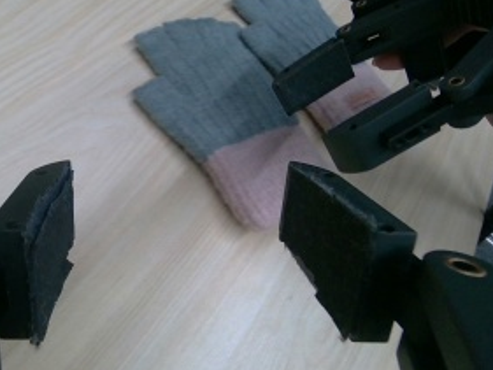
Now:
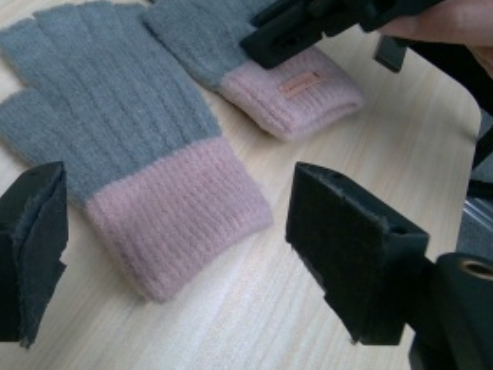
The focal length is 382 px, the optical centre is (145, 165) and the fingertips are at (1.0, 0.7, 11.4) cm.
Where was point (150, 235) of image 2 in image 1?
[255, 183]
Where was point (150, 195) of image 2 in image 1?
[252, 157]
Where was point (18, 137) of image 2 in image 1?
[157, 109]
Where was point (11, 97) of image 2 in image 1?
[149, 81]
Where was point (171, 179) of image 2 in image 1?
[265, 149]
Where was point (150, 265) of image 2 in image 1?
[255, 203]
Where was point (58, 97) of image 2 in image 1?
[182, 84]
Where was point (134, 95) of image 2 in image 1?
[235, 89]
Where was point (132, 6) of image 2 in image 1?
[231, 24]
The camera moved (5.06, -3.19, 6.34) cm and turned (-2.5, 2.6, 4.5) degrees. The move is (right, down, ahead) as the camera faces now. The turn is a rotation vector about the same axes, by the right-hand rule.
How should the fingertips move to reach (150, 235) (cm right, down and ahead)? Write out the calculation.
Same point in image 1: (255, 183)
Lens distortion: small
With the camera's turn undone = (255, 183) rotated by (2.5, -2.6, -4.5) degrees = (237, 158)
Shift in x = 237 − 150 = 87 px
Pixels from centre = 237 − 145 = 92 px
Depth = (focal length × move right − pixels from centre × move ahead) ÷ shift = (382 × 5.06 − 92 × 6.34) ÷ 87 = (1932.92 − 583.28) ÷ 87 = 1349.64 ÷ 87 = 15.5 cm
Right of the camera = (x − centre x) × depth ÷ focal length = (150 − 145) × 15.5 ÷ 382 = 0.2 cm
Down from the camera = (y − centre y) × depth ÷ focal length = (235 − 165) × 15.5 ÷ 382 = 2.8 cm
Offset = (right, down, depth) − fingertips = (0.2, 2.8, 15.5) − (1.0, 0.7, 11.4) = (-0.8, 2.1, 4.1) cm
Between the fingers? no
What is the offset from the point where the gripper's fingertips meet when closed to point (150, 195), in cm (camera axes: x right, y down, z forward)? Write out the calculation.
Same point in image 1: (252, 157)
Lens distortion: small
With the camera's turn undone = (252, 157) rotated by (2.5, -2.6, -4.5) degrees = (232, 133)
Shift in x = 232 − 150 = 82 px
Pixels from centre = 232 − 145 = 87 px
Depth = (focal length × move right − pixels from centre × move ahead) ÷ shift = (382 × 5.06 − 87 × 6.34) ÷ 82 = (1932.92 − 551.58) ÷ 82 = 1381.34 ÷ 82 = 16.8 cm
Right of the camera = (x − centre x) × depth ÷ focal length = (150 − 145) × 16.8 ÷ 382 = 0.2 cm
Down from the camera = (y − centre y) × depth ÷ focal length = (195 − 165) × 16.8 ÷ 382 = 1.3 cm
Offset = (right, down, depth) − fingertips = (0.2, 1.3, 16.8) − (1.0, 0.7, 11.4) = (-0.8, 0.6, 5.4) cm
Between the fingers? no
